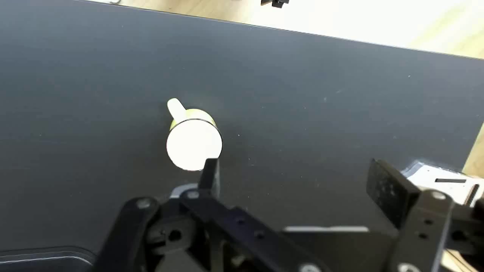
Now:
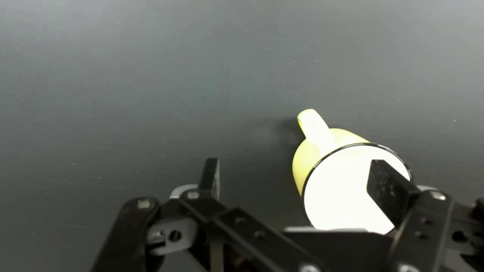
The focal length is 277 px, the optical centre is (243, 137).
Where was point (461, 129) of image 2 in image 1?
[266, 112]
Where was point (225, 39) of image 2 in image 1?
[124, 52]
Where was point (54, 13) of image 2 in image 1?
[1, 25]
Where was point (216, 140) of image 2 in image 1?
[121, 113]
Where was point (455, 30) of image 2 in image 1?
[259, 57]
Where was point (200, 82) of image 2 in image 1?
[108, 77]
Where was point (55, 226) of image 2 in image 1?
[3, 169]
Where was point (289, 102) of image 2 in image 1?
[166, 92]
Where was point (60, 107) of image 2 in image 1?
[6, 88]
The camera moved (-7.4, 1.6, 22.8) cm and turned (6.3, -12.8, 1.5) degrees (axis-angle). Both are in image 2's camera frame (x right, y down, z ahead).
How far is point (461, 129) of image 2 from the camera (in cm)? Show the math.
Match in image 1: (266, 112)
Lens distortion: small
With the camera's turn undone = (266, 112) rotated by (-6.3, 12.8, -1.5) degrees = (330, 141)
Shift in x = 330 - 461 = -131 px
Pixels from centre = 330 - 243 = 87 px
Depth = (focal length * move right - pixels from centre * move ahead) / shift = (277 * (-7.4) - 87 * 22.8) / (-131) = (-2049.8 - 1983.6) / (-131) = -4033.4 / (-131) = 30.8 cm
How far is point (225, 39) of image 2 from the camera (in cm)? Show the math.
Match in image 1: (124, 52)
Lens distortion: small
With the camera's turn undone = (124, 52) rotated by (-6.3, 12.8, -1.5) degrees = (192, 91)
Shift in y = 91 - 39 = 52 px
Pixels from centre = 91 - 137 = -46 px
Depth = (focal length * move down - pixels from centre * move ahead) / shift = (277 * 1.6 - (-46) * 22.8) / 52 = (443.2 - (-1048.8)) / 52 = 1492 / 52 = 28.7 cm
